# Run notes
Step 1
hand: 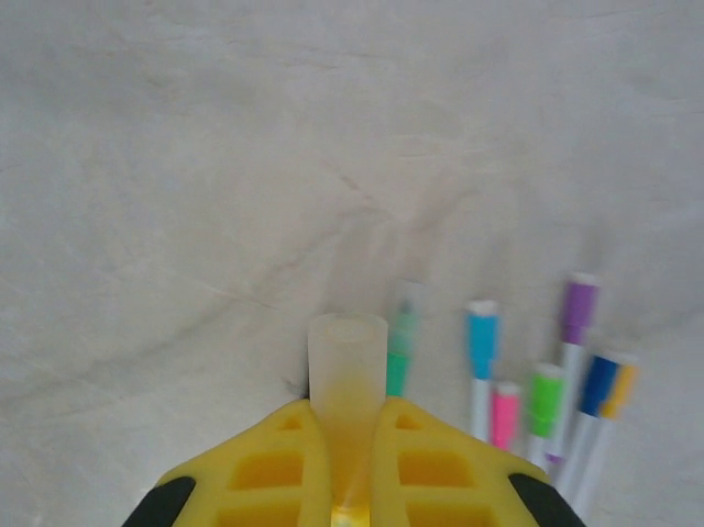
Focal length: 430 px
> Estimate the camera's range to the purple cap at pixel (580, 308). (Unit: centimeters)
24.2
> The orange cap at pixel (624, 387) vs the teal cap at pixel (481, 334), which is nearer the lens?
teal cap
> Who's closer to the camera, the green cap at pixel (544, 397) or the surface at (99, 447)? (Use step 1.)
surface at (99, 447)
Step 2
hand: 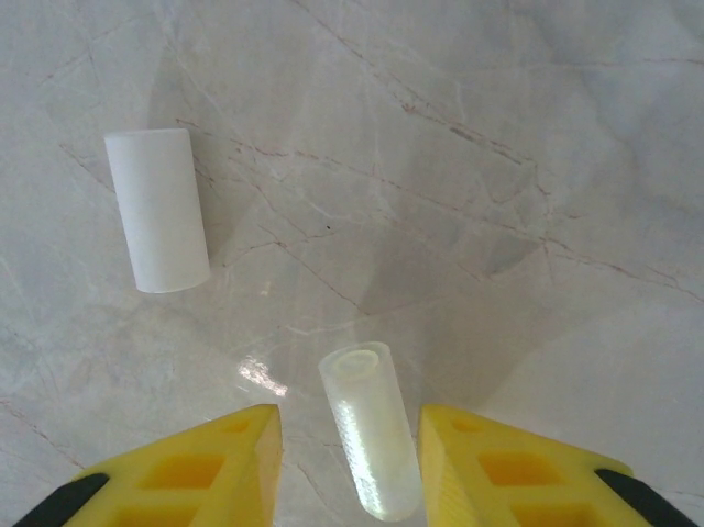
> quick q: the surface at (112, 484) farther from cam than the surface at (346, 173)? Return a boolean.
false
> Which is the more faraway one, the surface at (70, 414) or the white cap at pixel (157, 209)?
surface at (70, 414)
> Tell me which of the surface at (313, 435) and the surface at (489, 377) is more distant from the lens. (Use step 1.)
surface at (489, 377)
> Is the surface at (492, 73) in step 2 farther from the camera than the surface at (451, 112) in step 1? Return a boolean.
false
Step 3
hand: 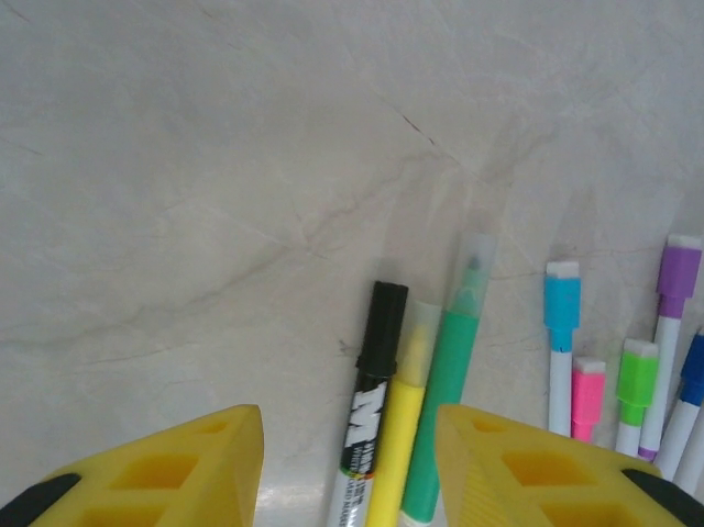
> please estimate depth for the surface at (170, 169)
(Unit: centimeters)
16.6
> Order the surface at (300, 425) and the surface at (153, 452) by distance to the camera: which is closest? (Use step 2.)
surface at (153, 452)
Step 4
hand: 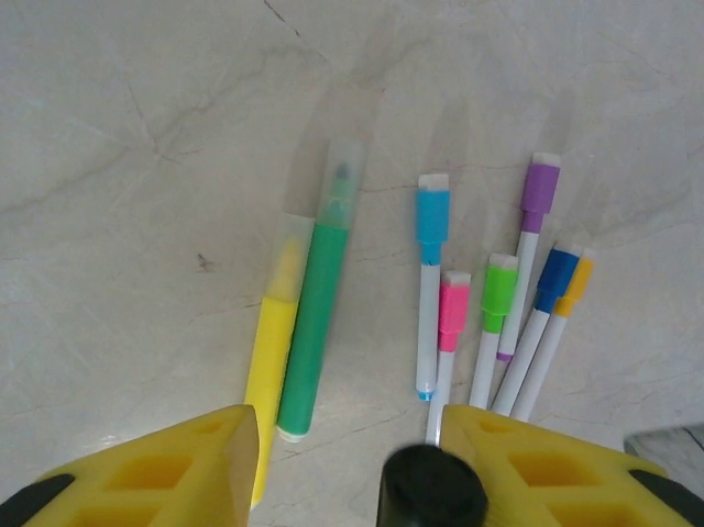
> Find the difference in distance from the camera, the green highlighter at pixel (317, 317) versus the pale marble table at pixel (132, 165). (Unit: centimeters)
2.7
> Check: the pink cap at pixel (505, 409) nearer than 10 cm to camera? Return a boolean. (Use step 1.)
false
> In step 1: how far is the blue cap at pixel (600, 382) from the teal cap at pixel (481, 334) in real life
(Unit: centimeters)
9.1
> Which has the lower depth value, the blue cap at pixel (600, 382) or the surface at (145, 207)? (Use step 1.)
surface at (145, 207)
